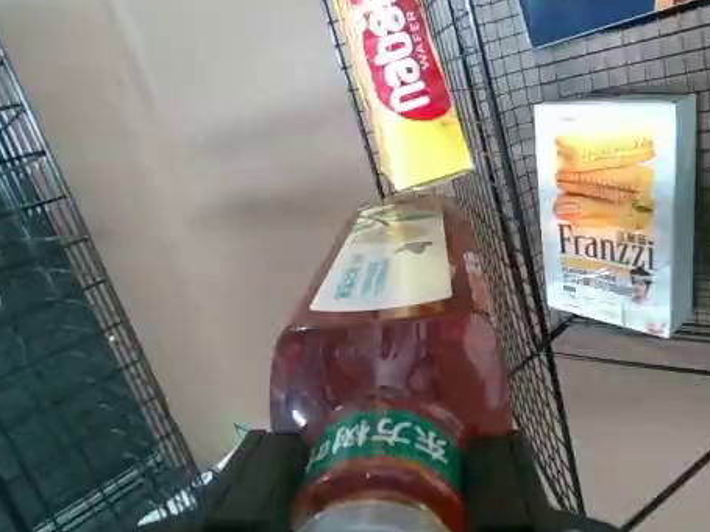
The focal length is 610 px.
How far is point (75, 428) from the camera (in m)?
1.526
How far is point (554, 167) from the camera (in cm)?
41.6
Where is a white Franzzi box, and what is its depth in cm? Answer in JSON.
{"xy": [620, 208], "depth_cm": 39.5}
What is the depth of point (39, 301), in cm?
146.9
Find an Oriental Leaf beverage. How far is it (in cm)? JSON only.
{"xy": [389, 339], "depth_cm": 15.0}
